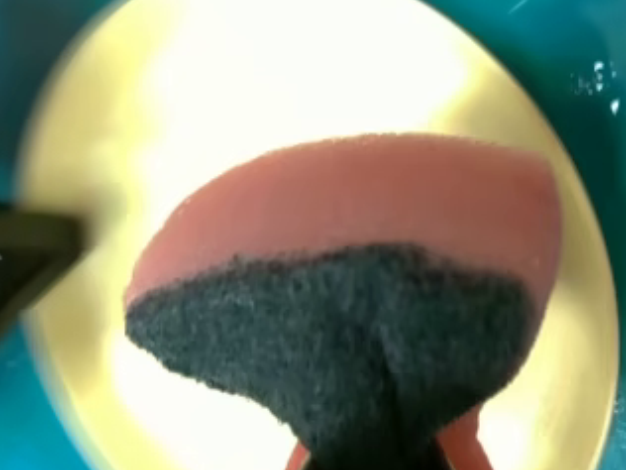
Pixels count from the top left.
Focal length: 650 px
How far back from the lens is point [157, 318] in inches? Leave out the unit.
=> 3.0
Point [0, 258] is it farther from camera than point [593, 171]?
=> yes
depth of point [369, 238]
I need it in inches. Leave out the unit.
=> 2.7
